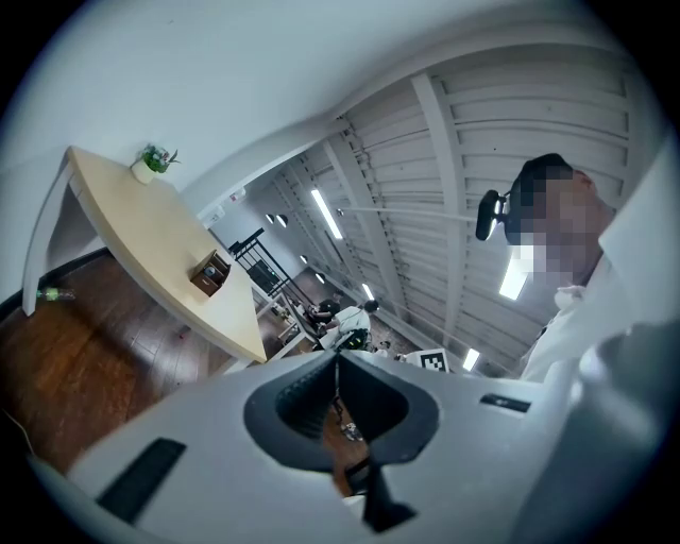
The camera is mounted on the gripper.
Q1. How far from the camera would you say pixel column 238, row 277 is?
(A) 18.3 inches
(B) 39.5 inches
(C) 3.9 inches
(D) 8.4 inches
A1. (B) 39.5 inches

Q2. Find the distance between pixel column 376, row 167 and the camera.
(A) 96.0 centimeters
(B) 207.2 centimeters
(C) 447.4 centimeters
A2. (B) 207.2 centimeters

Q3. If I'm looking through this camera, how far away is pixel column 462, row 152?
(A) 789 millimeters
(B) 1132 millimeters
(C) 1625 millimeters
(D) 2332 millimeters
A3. (B) 1132 millimeters

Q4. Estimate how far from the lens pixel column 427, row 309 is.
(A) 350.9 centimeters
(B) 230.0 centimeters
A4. (A) 350.9 centimeters

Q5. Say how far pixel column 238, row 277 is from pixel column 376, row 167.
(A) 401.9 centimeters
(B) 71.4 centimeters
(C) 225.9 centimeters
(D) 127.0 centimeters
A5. (C) 225.9 centimeters

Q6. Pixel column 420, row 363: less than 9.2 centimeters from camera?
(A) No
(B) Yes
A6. (A) No

